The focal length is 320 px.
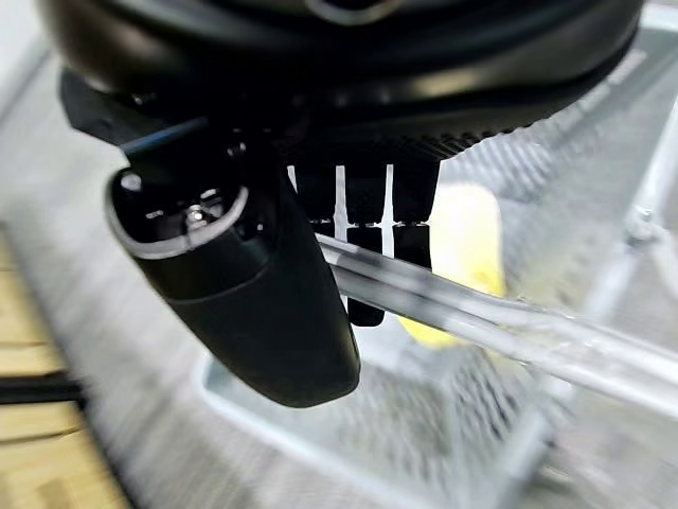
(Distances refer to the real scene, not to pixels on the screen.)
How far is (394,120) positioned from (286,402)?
0.235 feet

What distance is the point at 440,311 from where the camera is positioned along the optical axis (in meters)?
0.116

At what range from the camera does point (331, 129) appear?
0.200ft

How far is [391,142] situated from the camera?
0.072 m

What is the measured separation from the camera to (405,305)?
116 millimetres

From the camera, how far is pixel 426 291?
4.51 inches

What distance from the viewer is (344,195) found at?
0.122 metres

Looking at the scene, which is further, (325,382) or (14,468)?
(14,468)

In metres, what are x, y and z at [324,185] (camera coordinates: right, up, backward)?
(-0.004, 0.028, -0.115)

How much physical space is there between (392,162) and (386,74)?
52mm

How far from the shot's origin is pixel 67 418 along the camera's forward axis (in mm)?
767

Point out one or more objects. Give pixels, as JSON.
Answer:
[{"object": "yellow vegetable", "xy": [467, 240]}]

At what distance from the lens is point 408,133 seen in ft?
0.221

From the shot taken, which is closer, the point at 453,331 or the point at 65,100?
the point at 65,100

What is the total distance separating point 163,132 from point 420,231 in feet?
0.310

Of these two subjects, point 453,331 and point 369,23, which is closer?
point 369,23

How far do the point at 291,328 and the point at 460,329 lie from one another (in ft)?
0.247

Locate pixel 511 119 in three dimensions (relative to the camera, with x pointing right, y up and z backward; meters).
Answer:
(0.034, 0.029, -0.063)
